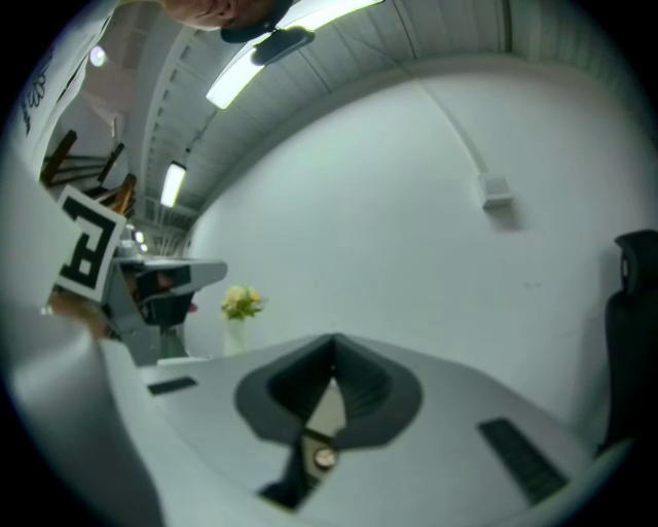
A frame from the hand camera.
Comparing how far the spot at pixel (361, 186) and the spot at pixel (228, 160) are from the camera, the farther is the spot at pixel (228, 160).
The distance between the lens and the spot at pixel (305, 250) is 24.2 inches.
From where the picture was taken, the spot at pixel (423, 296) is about 14.4 inches away.
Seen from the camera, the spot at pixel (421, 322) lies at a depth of 13.9 inches.
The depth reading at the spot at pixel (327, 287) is 20.8 inches.
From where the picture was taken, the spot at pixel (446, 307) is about 12.9 inches away.
